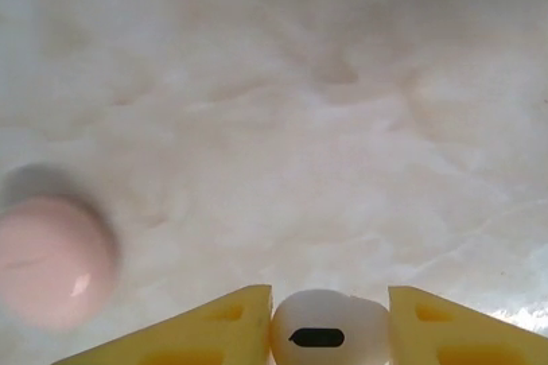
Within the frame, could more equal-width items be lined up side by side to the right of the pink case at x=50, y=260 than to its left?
yes
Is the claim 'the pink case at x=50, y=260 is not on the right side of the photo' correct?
yes
